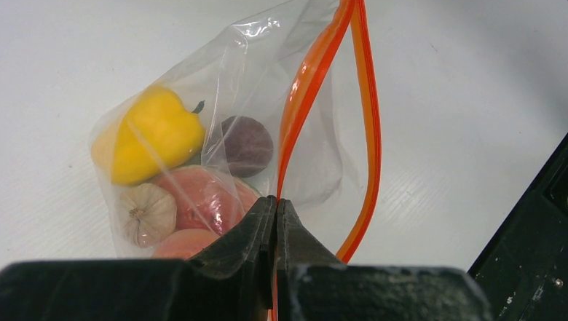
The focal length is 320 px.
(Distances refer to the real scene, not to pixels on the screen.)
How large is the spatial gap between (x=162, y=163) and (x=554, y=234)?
1.475 ft

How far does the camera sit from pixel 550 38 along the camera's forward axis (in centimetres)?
49.4

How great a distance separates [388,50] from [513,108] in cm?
19.1

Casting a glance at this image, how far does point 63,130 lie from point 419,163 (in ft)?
1.244

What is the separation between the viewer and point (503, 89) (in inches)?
17.18

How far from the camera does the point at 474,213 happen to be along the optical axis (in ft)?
1.186

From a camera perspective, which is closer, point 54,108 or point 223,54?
point 54,108

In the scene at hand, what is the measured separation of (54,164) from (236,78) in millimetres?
196

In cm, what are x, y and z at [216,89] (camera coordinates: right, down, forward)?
(-7.3, -7.7, 34.3)

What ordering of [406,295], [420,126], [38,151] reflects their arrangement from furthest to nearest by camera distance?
1. [420,126]
2. [38,151]
3. [406,295]

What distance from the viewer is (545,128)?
1.402 ft

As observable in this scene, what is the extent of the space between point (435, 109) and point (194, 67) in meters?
0.298

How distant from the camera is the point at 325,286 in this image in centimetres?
3.2

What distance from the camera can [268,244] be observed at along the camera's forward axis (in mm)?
102

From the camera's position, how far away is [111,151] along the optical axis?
0.271 meters

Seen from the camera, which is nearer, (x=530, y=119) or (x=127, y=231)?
(x=127, y=231)

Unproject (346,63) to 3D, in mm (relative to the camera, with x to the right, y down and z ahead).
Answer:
(79, -121, 398)

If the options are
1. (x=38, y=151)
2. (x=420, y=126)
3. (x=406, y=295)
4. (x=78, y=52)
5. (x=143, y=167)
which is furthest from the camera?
(x=420, y=126)

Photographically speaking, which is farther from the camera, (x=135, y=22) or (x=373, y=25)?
(x=373, y=25)

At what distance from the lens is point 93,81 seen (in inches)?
12.92

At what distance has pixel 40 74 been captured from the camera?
12.61 inches

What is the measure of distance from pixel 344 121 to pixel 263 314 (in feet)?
0.995

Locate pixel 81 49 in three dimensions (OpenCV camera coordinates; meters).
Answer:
(-0.215, -0.117, 0.338)
